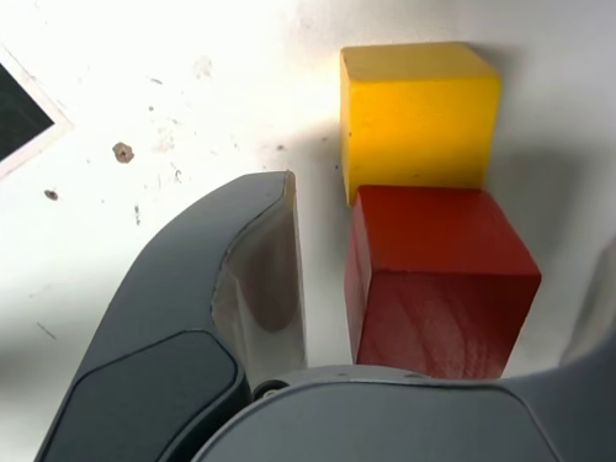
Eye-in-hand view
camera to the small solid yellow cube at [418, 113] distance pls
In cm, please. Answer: 13.3
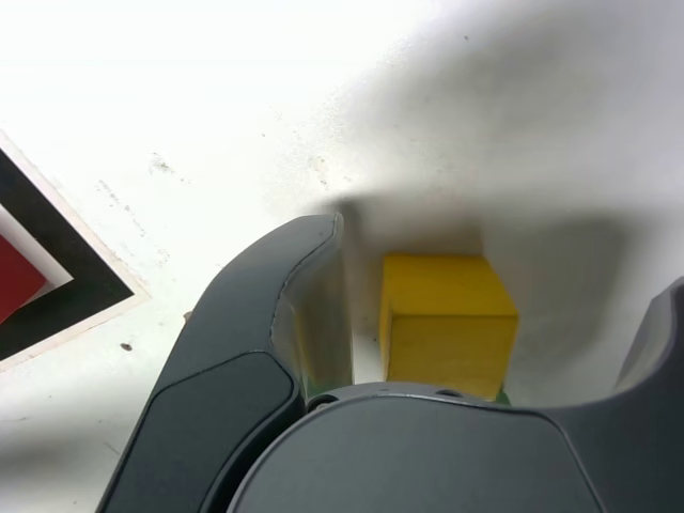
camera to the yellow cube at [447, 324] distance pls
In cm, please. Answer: 13.3
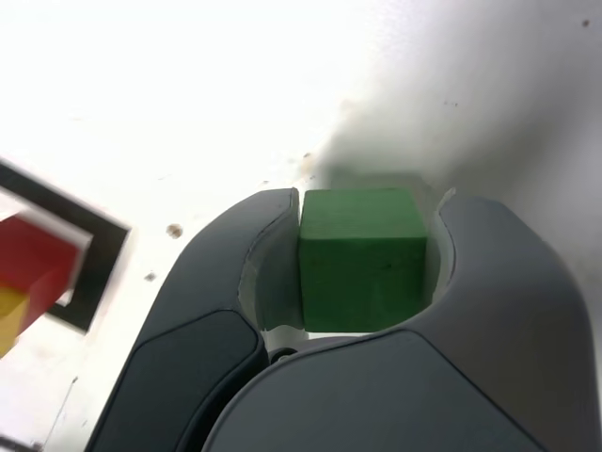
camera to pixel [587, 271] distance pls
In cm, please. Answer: 18.7
